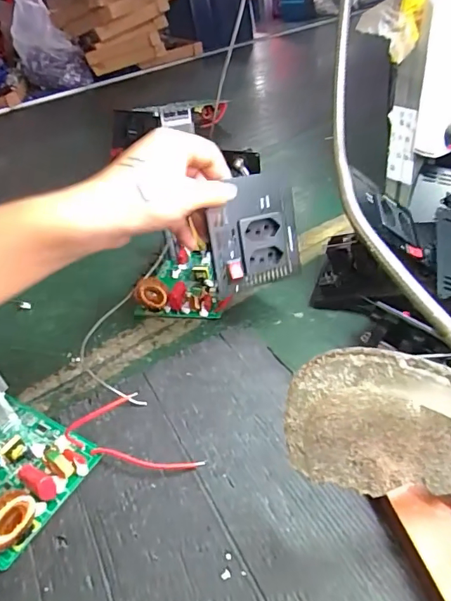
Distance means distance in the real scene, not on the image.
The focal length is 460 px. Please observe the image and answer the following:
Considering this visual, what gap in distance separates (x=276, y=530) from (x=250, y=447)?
64mm

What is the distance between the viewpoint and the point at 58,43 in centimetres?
140.2

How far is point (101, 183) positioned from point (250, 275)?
157mm

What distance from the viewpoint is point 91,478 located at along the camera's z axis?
357 millimetres

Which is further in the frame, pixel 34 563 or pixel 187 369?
pixel 187 369

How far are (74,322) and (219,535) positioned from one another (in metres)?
0.318

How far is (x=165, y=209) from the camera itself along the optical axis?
12.69 inches

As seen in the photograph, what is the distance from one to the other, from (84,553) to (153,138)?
28.9cm

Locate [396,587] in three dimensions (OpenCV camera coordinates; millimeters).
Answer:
(101, 170, 276)

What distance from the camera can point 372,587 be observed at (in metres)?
0.278

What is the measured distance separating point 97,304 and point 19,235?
10.08 inches

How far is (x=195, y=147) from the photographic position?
0.355m

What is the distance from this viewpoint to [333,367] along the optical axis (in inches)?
8.34

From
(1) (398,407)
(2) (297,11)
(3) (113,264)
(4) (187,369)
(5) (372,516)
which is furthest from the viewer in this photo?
(2) (297,11)

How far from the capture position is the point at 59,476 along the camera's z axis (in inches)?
13.87

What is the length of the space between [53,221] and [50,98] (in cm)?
121.3

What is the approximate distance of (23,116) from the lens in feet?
4.339

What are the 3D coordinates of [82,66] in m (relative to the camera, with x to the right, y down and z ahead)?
(-0.436, -0.713, 1.383)

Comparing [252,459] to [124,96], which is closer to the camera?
[252,459]

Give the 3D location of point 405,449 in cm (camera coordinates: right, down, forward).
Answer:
(11.2, 9.3, 28.7)

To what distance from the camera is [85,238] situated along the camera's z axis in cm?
31.3

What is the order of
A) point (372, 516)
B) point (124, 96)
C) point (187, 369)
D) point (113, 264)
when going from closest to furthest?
point (372, 516)
point (187, 369)
point (113, 264)
point (124, 96)

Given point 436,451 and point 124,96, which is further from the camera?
point 124,96
